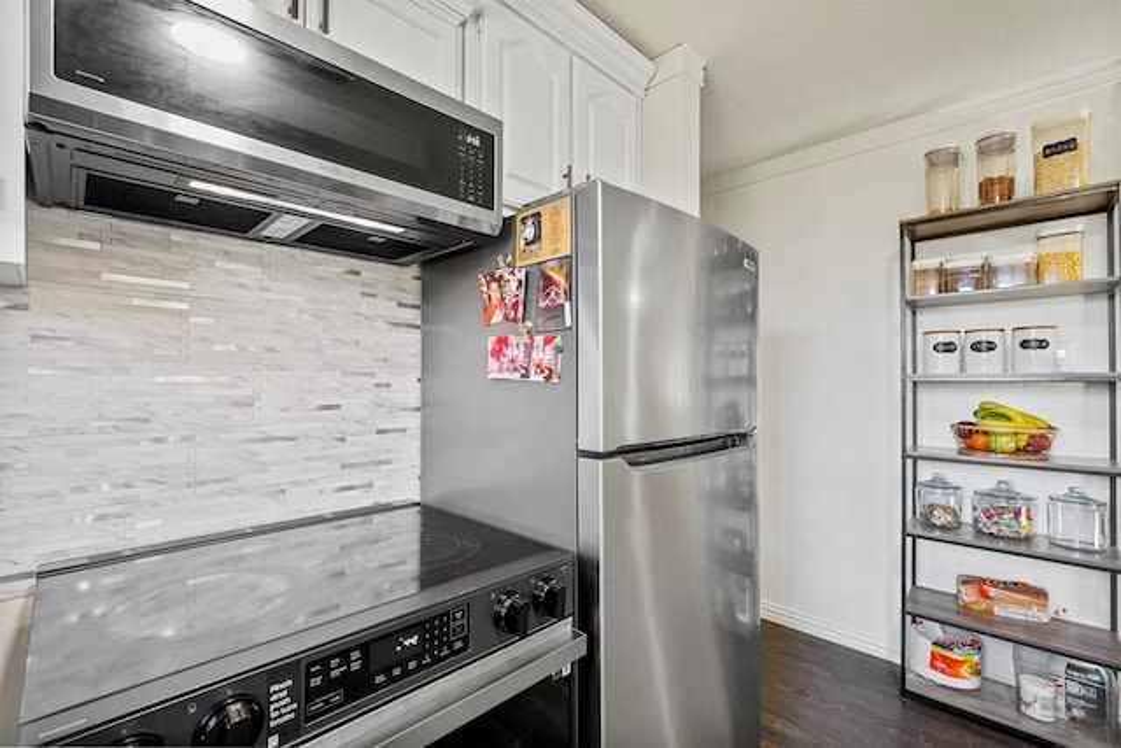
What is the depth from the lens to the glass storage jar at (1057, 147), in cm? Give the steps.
Edge pixels: (1061, 115), (1060, 192)
Real span parallel to the image plane ≈ 26.7 cm
Apparent span = sqrt((1061 - 1060)^2 + (192 - 115)^2) = 77 px
Focal length ≈ 540 px
Depth = focal length * real span / apparent span = 540 * 26.7 / 77 = 187.2 cm
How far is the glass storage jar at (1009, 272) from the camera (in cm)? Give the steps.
Edge pixels: (988, 270), (1036, 270)
Real span parallel to the image plane ≈ 18.1 cm
Apparent span = 1036 - 988 = 48 px
Depth = focal length * real span / apparent span = 540 * 18.1 / 48 = 203.6 cm
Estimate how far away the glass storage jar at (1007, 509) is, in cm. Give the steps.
Edge pixels: (971, 506), (1035, 506)
Real span parallel to the image plane ≈ 24.7 cm
Apparent span = 1035 - 971 = 64 px
Depth = focal length * real span / apparent span = 540 * 24.7 / 64 = 208.4 cm
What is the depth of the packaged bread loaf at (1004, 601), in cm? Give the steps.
Edge pixels: (956, 592), (1051, 604)
Real span parallel to the image plane ≈ 36.9 cm
Apparent span = sqrt((1051 - 956)^2 + (604 - 592)^2) = 96 px
Depth = focal length * real span / apparent span = 540 * 36.9 / 96 = 207.6 cm
